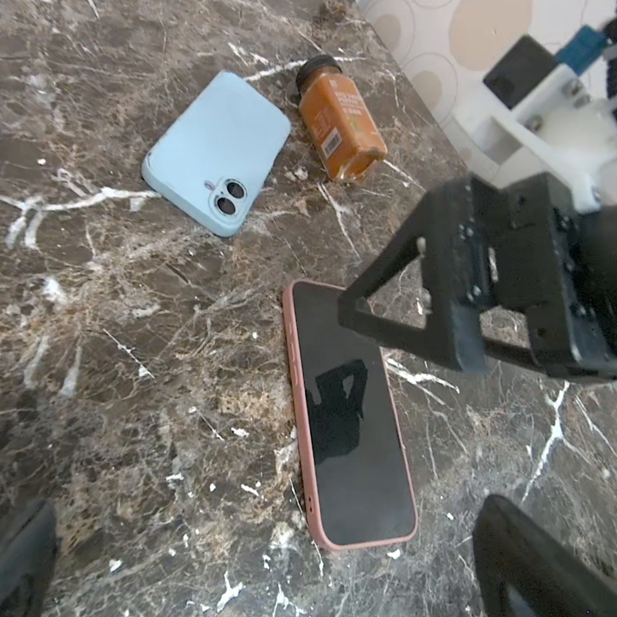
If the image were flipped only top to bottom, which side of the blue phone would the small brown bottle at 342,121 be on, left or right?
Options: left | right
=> right
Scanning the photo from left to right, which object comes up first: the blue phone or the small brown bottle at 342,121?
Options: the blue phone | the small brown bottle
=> the blue phone
